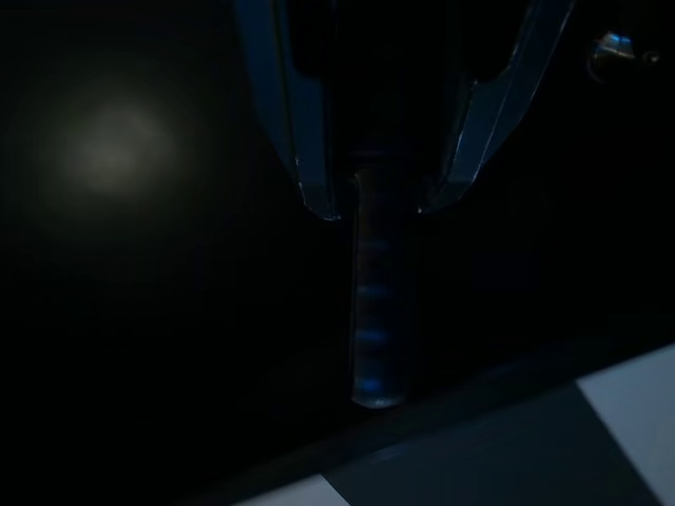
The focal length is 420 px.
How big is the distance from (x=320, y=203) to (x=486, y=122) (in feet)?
0.12

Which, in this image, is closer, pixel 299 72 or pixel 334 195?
pixel 299 72

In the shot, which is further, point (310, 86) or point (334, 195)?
point (334, 195)

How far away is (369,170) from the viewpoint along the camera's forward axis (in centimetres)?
8.6

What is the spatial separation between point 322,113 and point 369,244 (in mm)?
28

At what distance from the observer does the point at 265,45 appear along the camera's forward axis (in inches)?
2.47

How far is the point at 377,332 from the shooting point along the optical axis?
0.08 meters

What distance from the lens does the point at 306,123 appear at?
73mm

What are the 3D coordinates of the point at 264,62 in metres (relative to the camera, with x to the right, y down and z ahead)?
(-0.011, -0.031, 0.064)

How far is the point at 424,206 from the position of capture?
0.09m

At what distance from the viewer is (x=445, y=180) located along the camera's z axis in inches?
3.35

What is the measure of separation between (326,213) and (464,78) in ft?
0.14

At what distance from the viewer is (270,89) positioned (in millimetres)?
67

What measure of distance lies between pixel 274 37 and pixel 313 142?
2.0 centimetres

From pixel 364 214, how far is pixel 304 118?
2.4cm

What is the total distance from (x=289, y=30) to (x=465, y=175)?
42 mm

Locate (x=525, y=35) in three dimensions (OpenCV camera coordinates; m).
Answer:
(0.028, -0.034, 0.062)

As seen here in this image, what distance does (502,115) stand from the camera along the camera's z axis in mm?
70

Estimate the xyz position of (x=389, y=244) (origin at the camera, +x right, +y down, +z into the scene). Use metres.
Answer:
(0.010, -0.003, 0.084)

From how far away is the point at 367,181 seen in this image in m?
0.09
